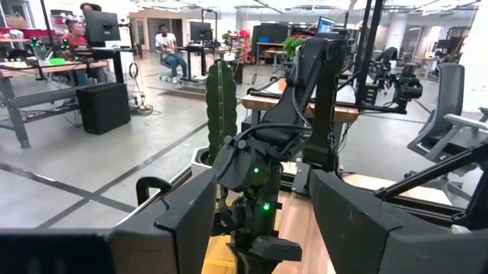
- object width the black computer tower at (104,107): 60 centimetres
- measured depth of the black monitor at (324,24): 282 centimetres
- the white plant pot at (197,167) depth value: 54 centimetres
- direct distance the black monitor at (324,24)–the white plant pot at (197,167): 285 centimetres
